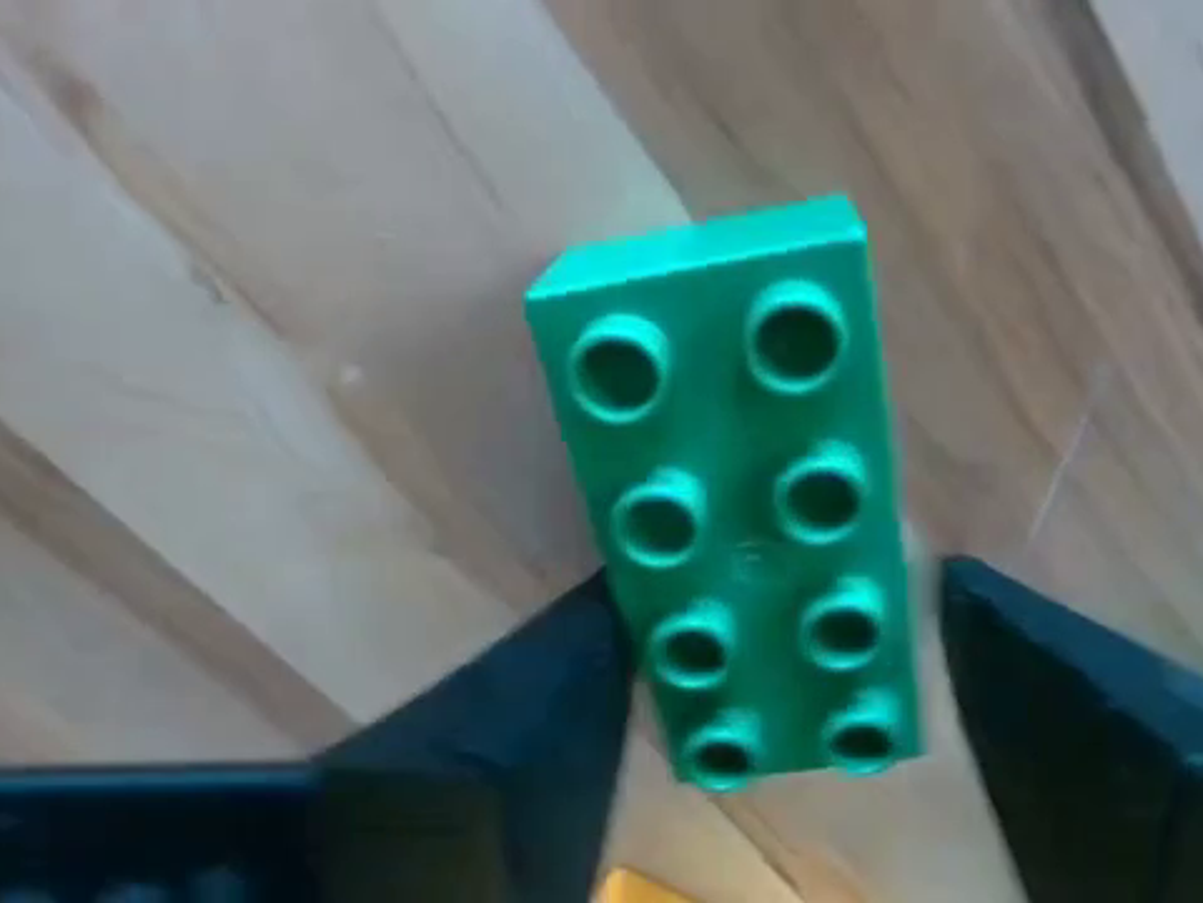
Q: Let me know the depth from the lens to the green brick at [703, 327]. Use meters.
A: 0.073
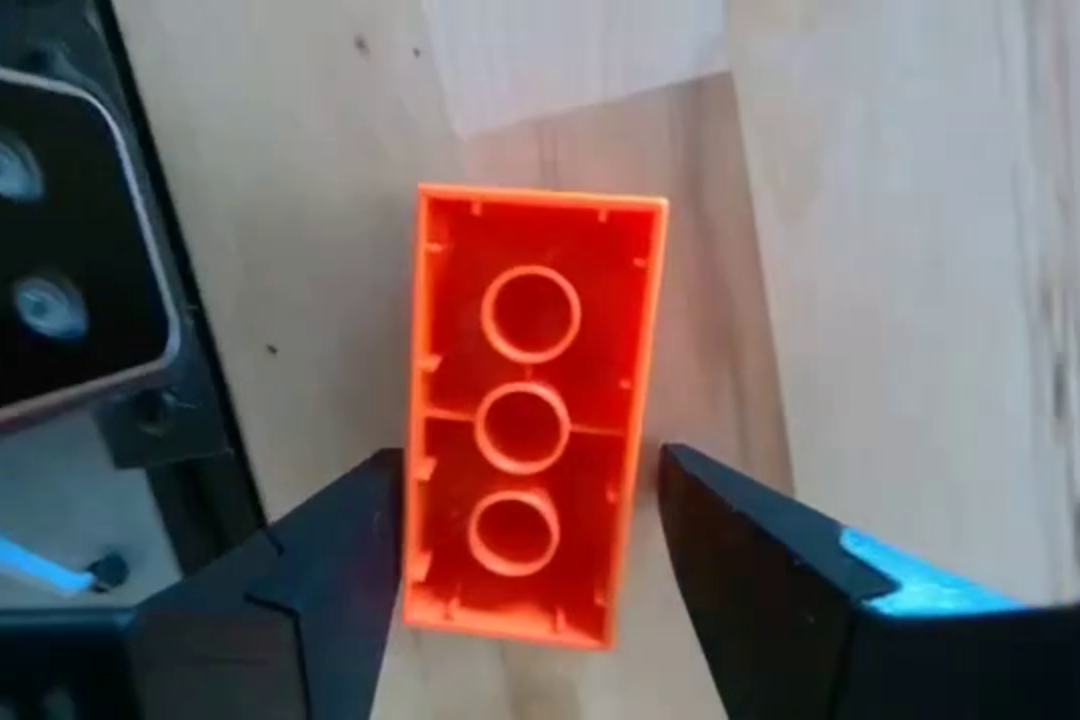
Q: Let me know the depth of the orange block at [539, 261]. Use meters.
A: 0.091
